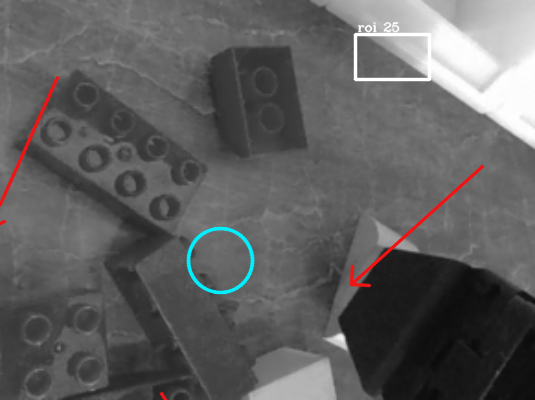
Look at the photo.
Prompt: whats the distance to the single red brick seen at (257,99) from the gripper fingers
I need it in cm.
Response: 16.2 centimetres

